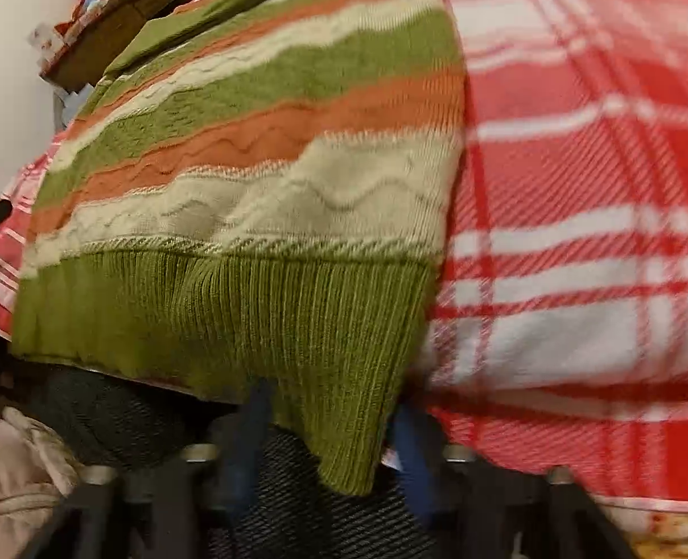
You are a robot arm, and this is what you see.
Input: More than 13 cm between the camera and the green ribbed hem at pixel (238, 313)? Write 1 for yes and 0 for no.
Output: 0
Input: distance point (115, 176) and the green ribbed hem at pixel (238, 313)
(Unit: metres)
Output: It's about 0.149 m.
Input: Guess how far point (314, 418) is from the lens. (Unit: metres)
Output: Its depth is about 0.090 m.
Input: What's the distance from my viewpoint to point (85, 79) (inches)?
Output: It's 46.8 in away.
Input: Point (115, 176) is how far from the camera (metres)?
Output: Close to 0.171 m.
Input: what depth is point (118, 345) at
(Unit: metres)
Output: I'd say 0.123 m.
